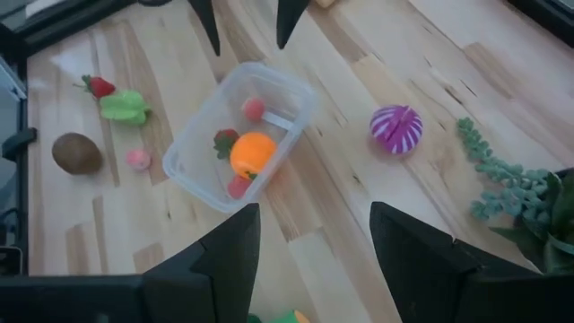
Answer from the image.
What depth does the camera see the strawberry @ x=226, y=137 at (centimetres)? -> 36.5 centimetres
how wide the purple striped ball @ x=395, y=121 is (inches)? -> 2.1 inches
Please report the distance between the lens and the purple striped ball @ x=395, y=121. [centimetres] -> 30.1 centimetres
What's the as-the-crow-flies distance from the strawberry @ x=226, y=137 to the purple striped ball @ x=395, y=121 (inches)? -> 7.9 inches
